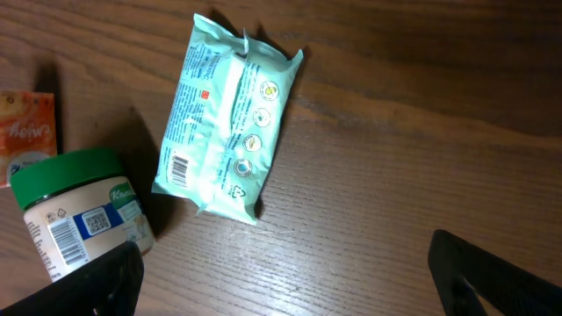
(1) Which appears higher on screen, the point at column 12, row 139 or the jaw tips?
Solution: The point at column 12, row 139.
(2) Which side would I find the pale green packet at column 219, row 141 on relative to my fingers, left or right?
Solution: Left.
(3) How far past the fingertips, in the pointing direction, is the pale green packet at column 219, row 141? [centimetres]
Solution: 11.0 centimetres.
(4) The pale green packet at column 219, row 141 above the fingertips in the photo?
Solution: Yes.
